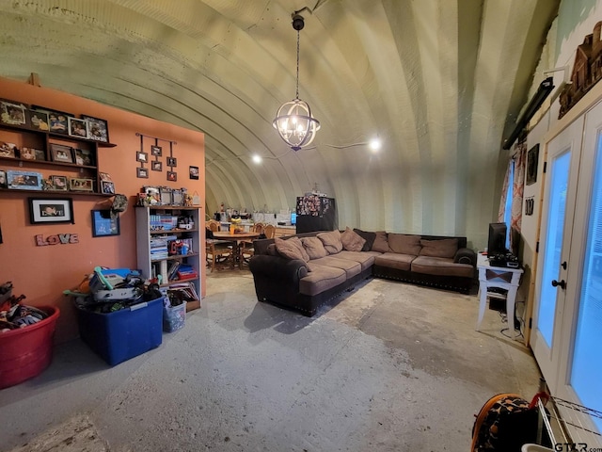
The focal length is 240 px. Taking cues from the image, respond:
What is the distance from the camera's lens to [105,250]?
2752mm

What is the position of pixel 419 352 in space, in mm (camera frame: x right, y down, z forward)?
(1174, 1258, 2416)

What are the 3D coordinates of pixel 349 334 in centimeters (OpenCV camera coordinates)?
(55, 123, 274)

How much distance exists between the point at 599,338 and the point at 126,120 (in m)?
4.40

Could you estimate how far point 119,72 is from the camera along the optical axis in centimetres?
427

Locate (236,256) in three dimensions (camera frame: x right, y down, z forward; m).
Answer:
(-1.52, 0.72, 5.74)

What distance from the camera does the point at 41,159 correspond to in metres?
2.28

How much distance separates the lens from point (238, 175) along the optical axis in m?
8.01

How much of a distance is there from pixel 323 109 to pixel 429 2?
7.62 feet

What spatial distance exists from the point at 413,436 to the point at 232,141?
21.8 feet

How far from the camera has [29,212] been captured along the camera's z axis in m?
2.26

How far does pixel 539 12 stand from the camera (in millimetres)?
2420

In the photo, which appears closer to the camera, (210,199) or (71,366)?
(71,366)

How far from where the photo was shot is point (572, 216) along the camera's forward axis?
5.46ft

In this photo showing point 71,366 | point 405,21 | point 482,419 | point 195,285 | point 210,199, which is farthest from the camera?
point 210,199

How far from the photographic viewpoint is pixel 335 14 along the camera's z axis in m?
3.00

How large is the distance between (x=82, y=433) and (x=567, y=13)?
4.83 meters

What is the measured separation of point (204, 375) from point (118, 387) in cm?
63

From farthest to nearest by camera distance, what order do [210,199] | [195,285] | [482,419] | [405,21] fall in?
1. [210,199]
2. [195,285]
3. [405,21]
4. [482,419]

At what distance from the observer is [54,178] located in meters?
2.34

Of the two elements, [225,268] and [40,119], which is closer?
[40,119]

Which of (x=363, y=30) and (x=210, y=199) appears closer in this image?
(x=363, y=30)

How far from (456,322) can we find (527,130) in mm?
2637
